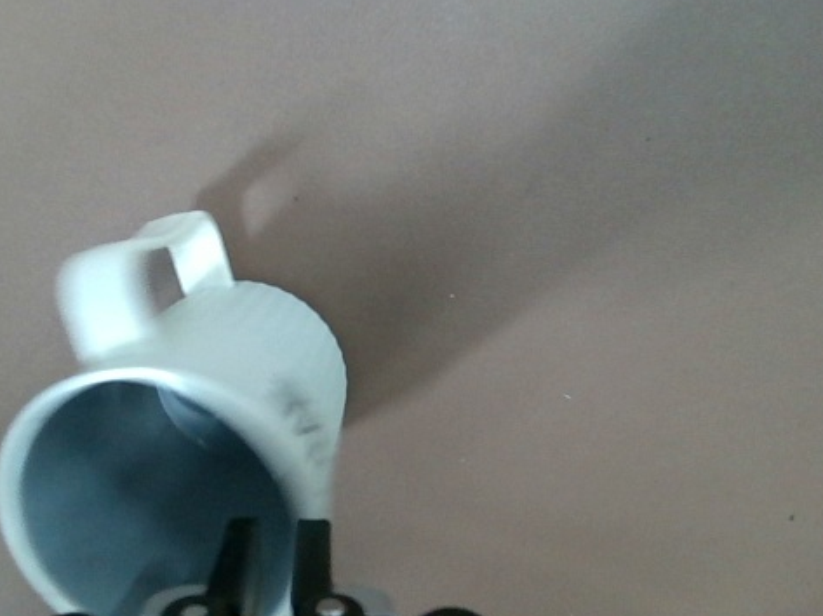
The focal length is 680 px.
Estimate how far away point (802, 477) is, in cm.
25.0
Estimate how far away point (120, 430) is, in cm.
21.4
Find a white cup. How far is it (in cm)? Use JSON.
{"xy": [124, 470], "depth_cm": 21.1}
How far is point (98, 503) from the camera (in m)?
0.197
